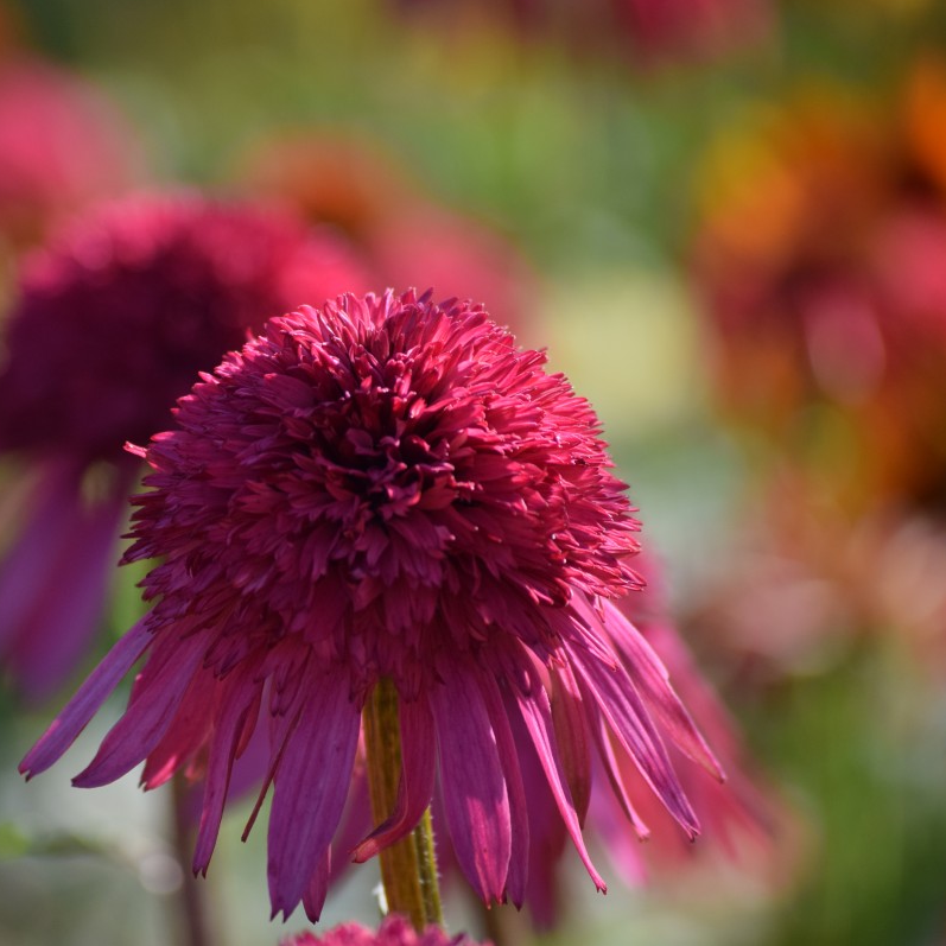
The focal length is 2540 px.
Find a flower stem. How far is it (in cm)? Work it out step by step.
Position in the image: (383, 787)
Opposite edges: (375, 685), (421, 928)
Apparent size = sqrt((421 - 375)^2 + (928 - 685)^2) = 247 px
Real size: about 2.9 cm
Distance = focal length * real size / apparent size = 2540 * 2.9 / 247 = 29.8 cm
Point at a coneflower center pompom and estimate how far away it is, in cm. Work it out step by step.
Position in the image: (399, 586)
Opposite edges: (230, 355), (601, 888)
Apparent size = sqrt((601 - 230)^2 + (888 - 355)^2) = 649 px
Real size: about 7.5 cm
Distance = focal length * real size / apparent size = 2540 * 7.5 / 649 = 29.4 cm
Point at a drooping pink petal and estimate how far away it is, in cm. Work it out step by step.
Position in the image: (311, 789)
Opposite edges: (280, 912), (337, 674)
Apparent size = sqrt((337 - 280)^2 + (912 - 674)^2) = 245 px
Real size: about 2.7 cm
Distance = focal length * real size / apparent size = 2540 * 2.7 / 245 = 28.0 cm
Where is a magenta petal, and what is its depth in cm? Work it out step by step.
Position in the image: (471, 779)
Opposite edges: (454, 659), (491, 900)
Apparent size = sqrt((491 - 454)^2 + (900 - 659)^2) = 244 px
Real size: about 2.7 cm
Distance = focal length * real size / apparent size = 2540 * 2.7 / 244 = 28.1 cm
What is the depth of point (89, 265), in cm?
42.6
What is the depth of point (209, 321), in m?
0.407
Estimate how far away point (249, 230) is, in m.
0.415
